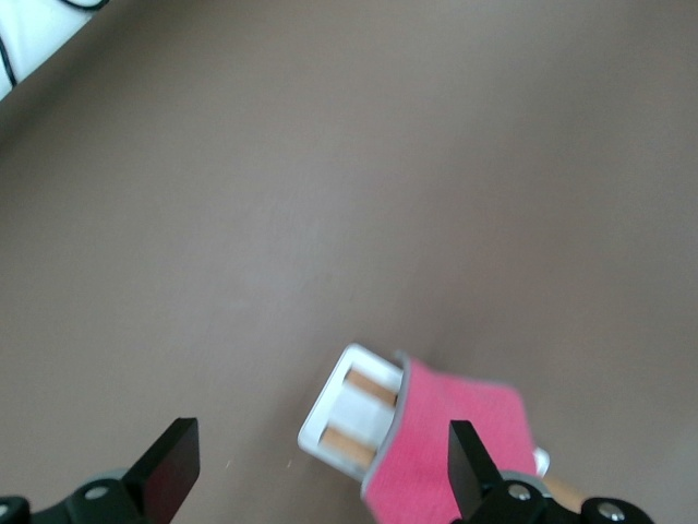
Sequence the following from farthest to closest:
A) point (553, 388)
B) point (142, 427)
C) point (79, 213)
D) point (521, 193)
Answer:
point (521, 193), point (553, 388), point (79, 213), point (142, 427)

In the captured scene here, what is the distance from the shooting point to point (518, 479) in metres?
0.107

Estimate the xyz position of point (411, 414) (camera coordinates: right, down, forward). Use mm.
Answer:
(42, 104, 297)

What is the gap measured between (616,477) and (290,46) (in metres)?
0.574

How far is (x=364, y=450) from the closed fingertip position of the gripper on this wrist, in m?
0.255

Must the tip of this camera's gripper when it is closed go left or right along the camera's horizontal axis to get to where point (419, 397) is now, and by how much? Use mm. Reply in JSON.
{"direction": "right", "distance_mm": 59}

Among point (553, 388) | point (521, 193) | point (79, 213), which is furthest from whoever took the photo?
point (521, 193)

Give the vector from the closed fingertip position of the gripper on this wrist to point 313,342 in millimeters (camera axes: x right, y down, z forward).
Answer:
(-27, 11, 247)

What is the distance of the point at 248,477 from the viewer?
381 mm

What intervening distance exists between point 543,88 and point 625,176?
143 mm

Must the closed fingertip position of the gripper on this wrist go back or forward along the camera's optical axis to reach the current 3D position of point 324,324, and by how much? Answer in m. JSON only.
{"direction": "forward", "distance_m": 0.251}

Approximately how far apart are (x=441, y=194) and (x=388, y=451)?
27.8 cm

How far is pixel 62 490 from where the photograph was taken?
1.174ft

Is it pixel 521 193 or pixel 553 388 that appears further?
pixel 521 193

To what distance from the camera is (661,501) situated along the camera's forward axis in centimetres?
43.4

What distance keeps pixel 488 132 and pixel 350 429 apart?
0.355 m

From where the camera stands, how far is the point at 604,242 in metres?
0.479

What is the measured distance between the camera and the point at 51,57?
0.422 metres

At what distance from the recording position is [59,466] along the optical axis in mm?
361

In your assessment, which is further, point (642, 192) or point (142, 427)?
point (642, 192)

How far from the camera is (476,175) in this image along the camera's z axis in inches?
18.51

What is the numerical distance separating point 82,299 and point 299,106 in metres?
0.287

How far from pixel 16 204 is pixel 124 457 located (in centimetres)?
25.5

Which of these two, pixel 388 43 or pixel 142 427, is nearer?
pixel 142 427

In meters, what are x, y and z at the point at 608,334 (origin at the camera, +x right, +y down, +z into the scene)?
(0.280, 0.074, 0.460)

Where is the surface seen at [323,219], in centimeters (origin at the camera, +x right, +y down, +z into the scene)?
(-3.0, -4.8, 43.5)

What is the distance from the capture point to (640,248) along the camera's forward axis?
0.485 m
